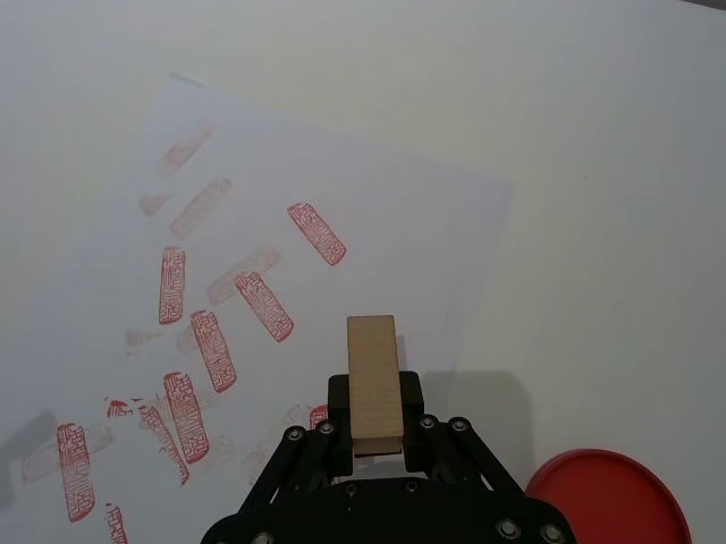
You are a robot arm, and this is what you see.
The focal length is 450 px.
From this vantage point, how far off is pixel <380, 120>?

0.255 metres.

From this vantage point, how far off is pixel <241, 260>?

0.231 metres.

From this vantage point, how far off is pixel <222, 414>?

0.206 metres.

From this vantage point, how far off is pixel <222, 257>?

0.232 metres.

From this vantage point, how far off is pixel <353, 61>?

0.268 metres.

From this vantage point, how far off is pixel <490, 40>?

0.267 metres.

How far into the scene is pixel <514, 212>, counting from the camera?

0.234 metres.

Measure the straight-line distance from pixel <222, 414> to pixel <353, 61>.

0.211 metres.

